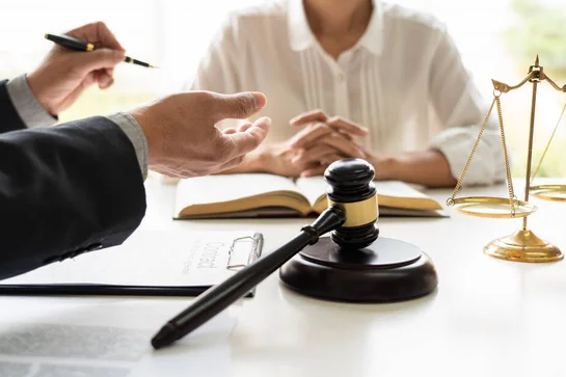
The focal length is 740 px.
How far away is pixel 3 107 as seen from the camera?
119cm

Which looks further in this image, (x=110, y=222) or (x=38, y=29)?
(x=38, y=29)

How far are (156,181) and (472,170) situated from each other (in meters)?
0.71

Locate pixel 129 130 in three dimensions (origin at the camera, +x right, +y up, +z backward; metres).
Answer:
(-0.16, 0.06, -0.77)

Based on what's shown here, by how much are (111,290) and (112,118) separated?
7.4 inches

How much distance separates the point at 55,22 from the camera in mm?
2962

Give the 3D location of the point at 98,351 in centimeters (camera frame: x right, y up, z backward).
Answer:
(-16, -14, -64)

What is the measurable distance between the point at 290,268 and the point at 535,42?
3128 millimetres

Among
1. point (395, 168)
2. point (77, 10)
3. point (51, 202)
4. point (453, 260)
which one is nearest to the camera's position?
point (51, 202)

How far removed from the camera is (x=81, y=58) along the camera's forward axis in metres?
1.31

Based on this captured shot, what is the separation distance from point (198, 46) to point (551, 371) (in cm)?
250

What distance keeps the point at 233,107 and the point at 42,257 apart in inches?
12.6

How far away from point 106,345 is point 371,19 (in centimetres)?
151

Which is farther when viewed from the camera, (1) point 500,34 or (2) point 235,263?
(1) point 500,34

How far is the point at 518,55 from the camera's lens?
11.6 feet

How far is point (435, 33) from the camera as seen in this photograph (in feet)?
6.50

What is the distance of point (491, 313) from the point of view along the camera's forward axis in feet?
2.48

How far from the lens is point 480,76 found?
334 centimetres

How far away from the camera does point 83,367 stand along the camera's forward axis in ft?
1.98

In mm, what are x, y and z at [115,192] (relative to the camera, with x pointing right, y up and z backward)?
(-164, -4, -723)

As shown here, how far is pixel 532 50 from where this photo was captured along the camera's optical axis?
3585mm

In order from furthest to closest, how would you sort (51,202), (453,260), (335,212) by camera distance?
(453,260) → (335,212) → (51,202)
